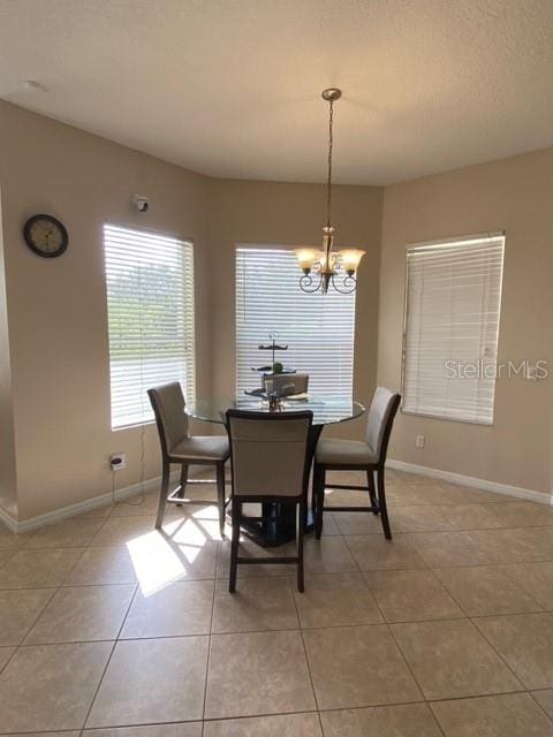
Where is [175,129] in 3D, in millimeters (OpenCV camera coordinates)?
(-688, -1632, 2820)

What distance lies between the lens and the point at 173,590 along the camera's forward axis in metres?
2.17

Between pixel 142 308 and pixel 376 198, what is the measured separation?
2.40 m

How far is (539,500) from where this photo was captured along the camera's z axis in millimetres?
3303

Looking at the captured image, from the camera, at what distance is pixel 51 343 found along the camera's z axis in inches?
110

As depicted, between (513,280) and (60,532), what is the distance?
151 inches

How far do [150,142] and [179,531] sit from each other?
2.79 metres

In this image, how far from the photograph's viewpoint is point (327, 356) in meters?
4.04

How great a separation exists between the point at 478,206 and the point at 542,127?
2.41ft

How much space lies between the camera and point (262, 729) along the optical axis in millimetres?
1437

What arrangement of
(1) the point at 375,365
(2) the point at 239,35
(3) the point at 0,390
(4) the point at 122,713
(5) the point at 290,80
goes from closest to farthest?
(4) the point at 122,713 → (2) the point at 239,35 → (5) the point at 290,80 → (3) the point at 0,390 → (1) the point at 375,365

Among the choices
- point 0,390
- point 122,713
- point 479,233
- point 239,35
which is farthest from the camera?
point 479,233

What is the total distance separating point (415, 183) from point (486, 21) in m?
2.00

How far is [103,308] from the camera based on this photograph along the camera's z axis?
3.07 meters

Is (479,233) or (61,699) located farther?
(479,233)

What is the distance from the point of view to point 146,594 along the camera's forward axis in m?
2.14

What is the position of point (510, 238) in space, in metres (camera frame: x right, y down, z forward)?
(1.87, -1.04, 3.30)

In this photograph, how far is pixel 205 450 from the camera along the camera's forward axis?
279 cm

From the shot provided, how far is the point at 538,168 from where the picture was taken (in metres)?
3.15

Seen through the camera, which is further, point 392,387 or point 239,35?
point 392,387

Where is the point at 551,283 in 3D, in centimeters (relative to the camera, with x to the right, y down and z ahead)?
(209, -64, 314)

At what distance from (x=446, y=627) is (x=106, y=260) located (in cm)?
311

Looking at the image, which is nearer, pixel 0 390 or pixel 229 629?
pixel 229 629
